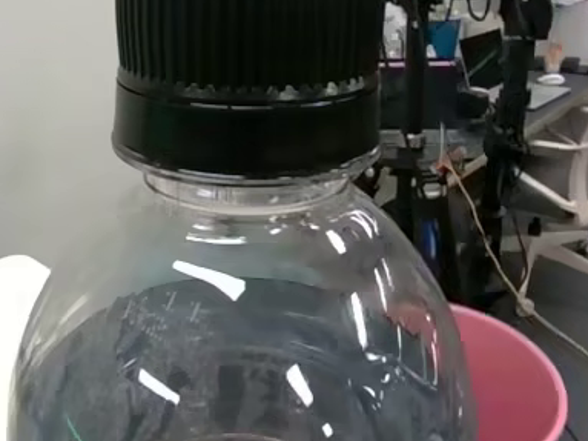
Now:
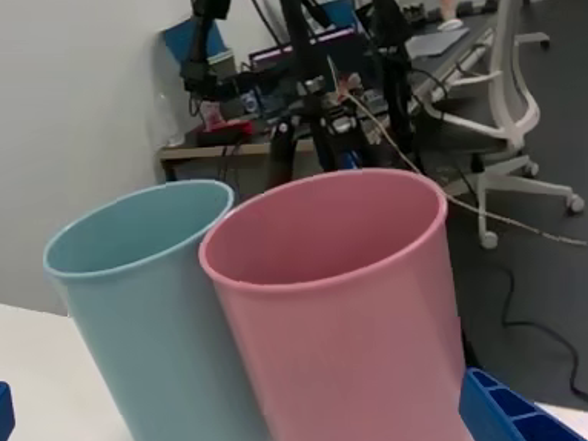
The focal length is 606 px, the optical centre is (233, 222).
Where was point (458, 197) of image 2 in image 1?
[508, 254]
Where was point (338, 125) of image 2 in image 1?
[428, 190]
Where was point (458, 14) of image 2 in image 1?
[561, 69]
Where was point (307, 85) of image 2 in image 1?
[409, 138]
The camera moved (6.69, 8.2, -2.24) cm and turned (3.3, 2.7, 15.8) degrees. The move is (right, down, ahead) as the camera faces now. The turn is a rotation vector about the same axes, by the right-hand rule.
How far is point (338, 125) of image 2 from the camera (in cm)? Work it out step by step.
In image 1: (428, 190)
Lens distortion: small
Without the rotation = (428, 190) rotated by (-3.3, -2.7, -15.8) degrees = (386, 178)
Disparity in y = 178 - 125 = 53 px
Pixels from centre = 178 - 222 = -44 px
Depth = (focal length · move down - pixels from centre · move ahead) / disparity = (606 · 8.2 - (-44) · (-2.24)) / 53 = (4969.2 - 98.56) / 53 = 4870.64 / 53 = 91.9 cm
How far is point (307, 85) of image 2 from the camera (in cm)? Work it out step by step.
In image 1: (409, 138)
Lens distortion: small
Without the rotation = (409, 138) rotated by (-3.3, -2.7, -15.8) degrees = (353, 134)
Disparity in y = 134 - 85 = 49 px
Pixels from centre = 134 - 222 = -88 px
Depth = (focal length · move down - pixels from centre · move ahead) / disparity = (606 · 8.2 - (-88) · (-2.24)) / 49 = (4969.2 - 197.12) / 49 = 4772.08 / 49 = 97.4 cm
